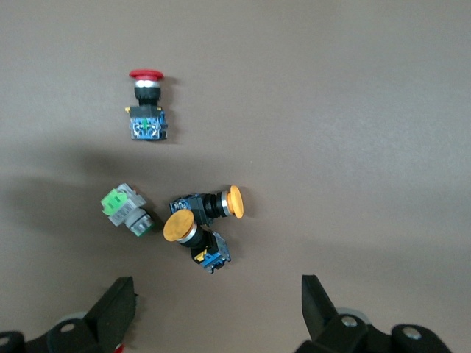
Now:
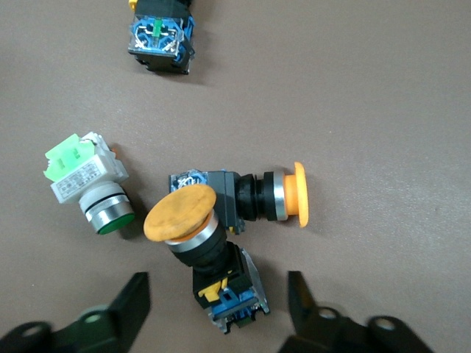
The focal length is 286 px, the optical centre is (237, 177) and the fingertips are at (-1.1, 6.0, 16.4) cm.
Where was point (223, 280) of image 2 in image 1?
[204, 250]
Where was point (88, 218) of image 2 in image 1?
[132, 230]
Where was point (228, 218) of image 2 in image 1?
[202, 219]
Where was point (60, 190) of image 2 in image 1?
[114, 219]
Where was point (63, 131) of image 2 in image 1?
[105, 185]
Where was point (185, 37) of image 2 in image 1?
[161, 125]
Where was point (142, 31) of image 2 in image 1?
[137, 126]
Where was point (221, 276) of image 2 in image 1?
[203, 248]
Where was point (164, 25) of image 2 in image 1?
[148, 121]
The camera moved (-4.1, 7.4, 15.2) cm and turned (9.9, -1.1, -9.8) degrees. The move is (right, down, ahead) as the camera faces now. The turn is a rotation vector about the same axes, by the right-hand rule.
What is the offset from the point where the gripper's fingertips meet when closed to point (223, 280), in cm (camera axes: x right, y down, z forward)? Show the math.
Match in image 1: (204, 250)
Lens distortion: small
Corrected for the turn = (204, 250) rotated by (-9.9, 1.1, 9.8) degrees = (191, 298)
Shift in x = 191 − 223 = -32 px
Pixels from centre = 191 − 237 = -46 px
Depth = (focal length × move right − pixels from centre × move ahead) / shift = (286 × (-4.1) − (-46) × 15.2) / (-32) = (-1172.6 − (-699.2)) / (-32) = -473.4 / (-32) = 14.8 cm
Right of the camera = (x − centre x) × depth / focal length = (223 − 237) × 14.8 / 286 = -0.7 cm
Down from the camera = (y − centre y) × depth / focal length = (280 − 177) × 14.8 / 286 = 5.3 cm
Offset = (right, down, depth) − fingertips = (-0.7, 5.3, 14.8) − (-1.1, 6.0, 16.4) = (0.4, -0.7, -1.6) cm
Between the fingers? yes
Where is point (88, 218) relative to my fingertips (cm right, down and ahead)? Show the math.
Match in image 1: (132, 230)
Lens distortion: small
Corrected for the turn = (132, 230) rotated by (-9.9, 1.1, 9.8) degrees = (122, 263)
Shift in y = 263 − 218 = 45 px
Pixels from centre = 263 − 177 = 86 px
Depth = (focal length × move down − pixels from centre × move ahead) / shift = (286 × 7.4 − 86 × 15.2) / 45 = (2116.4 − 1307.2) / 45 = 809.2 / 45 = 18.0 cm
Right of the camera = (x − centre x) × depth / focal length = (88 − 237) × 18.0 / 286 = -9.4 cm
Down from the camera = (y − centre y) × depth / focal length = (218 − 177) × 18.0 / 286 = 2.6 cm
Offset = (right, down, depth) − fingertips = (-9.4, 2.6, 18.0) − (-1.1, 6.0, 16.4) = (-8.3, -3.4, 1.6) cm
Between the fingers? no
